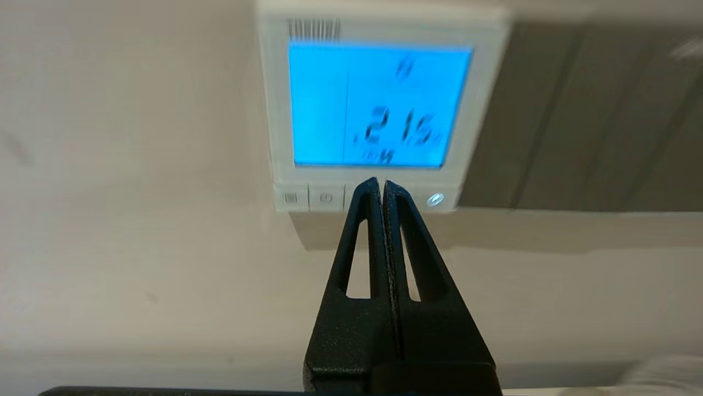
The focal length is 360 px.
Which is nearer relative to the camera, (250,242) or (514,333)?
(250,242)

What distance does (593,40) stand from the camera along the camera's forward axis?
13.0cm

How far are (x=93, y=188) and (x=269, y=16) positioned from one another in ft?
0.426

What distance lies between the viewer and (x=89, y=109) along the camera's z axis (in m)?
0.151

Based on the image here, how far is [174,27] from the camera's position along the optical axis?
0.133 metres

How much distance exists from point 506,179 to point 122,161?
0.591ft

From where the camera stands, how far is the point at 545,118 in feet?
0.485

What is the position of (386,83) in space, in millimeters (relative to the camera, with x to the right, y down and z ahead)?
(13, -45, 133)

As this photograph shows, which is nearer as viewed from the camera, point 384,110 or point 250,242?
point 384,110

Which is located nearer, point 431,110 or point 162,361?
point 431,110

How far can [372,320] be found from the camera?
7.8 centimetres

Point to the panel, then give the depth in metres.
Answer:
(379, 104), 0.138 metres

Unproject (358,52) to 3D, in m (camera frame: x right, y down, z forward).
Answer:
(0.002, -0.053, 0.125)

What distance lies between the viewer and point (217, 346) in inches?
10.71

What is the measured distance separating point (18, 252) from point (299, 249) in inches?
6.25

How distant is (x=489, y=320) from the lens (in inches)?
10.39

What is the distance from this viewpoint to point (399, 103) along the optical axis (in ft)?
0.454

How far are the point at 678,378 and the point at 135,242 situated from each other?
42.5 cm
